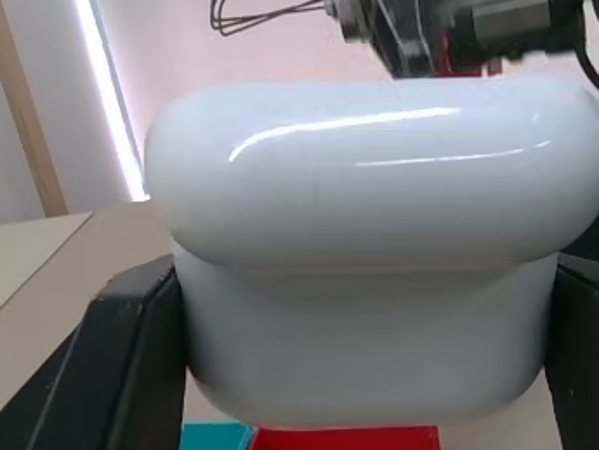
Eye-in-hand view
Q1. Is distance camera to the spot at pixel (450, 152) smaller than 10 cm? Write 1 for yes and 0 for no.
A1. 1

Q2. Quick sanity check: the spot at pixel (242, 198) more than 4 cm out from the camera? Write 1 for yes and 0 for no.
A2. 1

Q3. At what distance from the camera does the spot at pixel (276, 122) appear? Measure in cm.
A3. Close to 7.5 cm.

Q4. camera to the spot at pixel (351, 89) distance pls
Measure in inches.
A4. Depth: 3.1 in.

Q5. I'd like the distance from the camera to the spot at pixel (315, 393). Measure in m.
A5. Roughly 0.093 m.

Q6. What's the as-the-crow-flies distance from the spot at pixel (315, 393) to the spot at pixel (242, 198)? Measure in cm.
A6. Somewhere around 3.3 cm.

